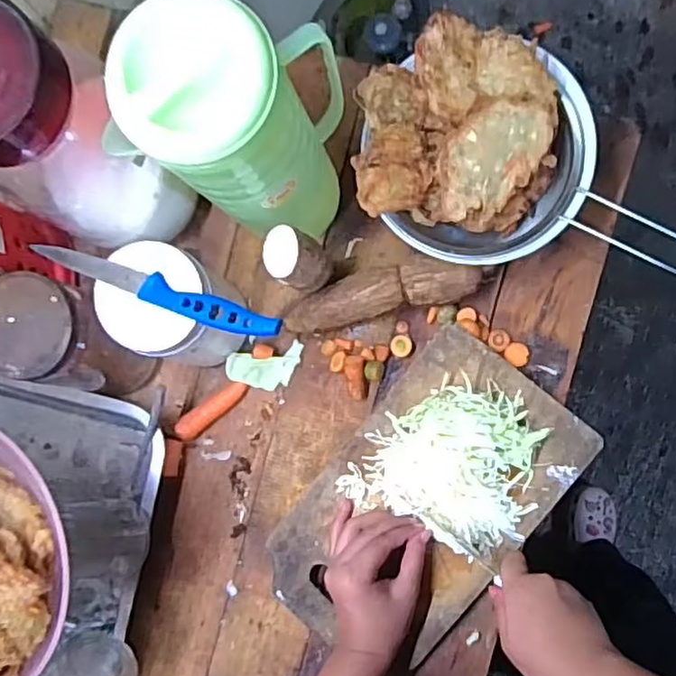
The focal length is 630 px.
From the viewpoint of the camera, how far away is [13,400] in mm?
707

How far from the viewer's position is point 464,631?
0.527 metres

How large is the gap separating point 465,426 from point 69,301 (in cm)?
32.7

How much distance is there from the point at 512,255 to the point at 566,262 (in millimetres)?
70

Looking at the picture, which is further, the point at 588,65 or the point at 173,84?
the point at 588,65

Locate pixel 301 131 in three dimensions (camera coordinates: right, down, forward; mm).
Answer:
(-20, -148, 518)

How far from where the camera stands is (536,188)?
1.785 ft

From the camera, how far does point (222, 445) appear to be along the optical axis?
62.8 cm

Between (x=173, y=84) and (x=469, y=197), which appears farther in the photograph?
(x=469, y=197)

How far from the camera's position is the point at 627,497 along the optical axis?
117.5 cm

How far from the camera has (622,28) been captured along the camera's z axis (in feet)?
4.510

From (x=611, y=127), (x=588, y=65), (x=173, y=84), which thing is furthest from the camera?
(x=588, y=65)

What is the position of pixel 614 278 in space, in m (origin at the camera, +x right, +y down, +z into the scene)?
(0.581, -0.123, 1.270)

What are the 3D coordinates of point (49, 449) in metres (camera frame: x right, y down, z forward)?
(-0.279, 0.118, 0.675)

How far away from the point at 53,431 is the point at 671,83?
1331mm

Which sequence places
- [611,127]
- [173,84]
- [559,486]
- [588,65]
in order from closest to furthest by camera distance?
[173,84] → [559,486] → [611,127] → [588,65]

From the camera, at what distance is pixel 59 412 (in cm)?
67.9

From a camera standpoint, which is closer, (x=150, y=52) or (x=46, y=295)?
(x=150, y=52)

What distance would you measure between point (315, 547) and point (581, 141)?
420 mm

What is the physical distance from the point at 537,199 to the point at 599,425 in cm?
82.3

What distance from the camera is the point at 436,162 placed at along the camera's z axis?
1.807 ft

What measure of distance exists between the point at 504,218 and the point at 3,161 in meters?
0.370

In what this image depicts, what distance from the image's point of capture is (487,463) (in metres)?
0.522
